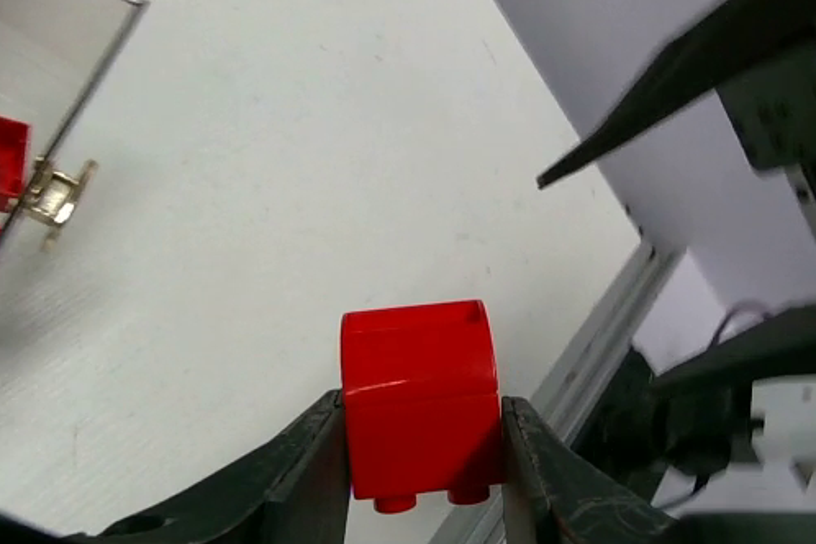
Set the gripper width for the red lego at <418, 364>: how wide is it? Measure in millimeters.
31 mm
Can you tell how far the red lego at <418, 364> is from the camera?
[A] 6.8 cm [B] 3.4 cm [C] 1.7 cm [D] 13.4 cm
[D] 13.4 cm
